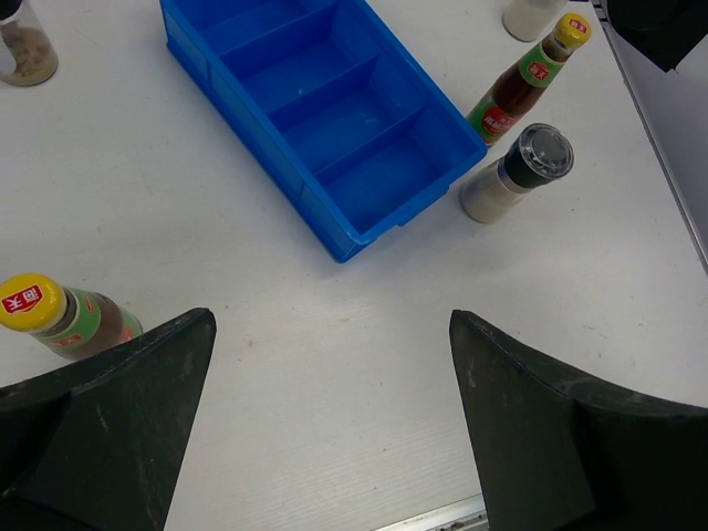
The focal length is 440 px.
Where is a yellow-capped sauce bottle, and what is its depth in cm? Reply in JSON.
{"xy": [520, 87], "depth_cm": 47.3}
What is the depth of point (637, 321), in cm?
56.8
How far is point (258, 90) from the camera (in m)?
0.520
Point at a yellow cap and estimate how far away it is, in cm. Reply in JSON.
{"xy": [33, 299], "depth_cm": 24.0}
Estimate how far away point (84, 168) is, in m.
0.452
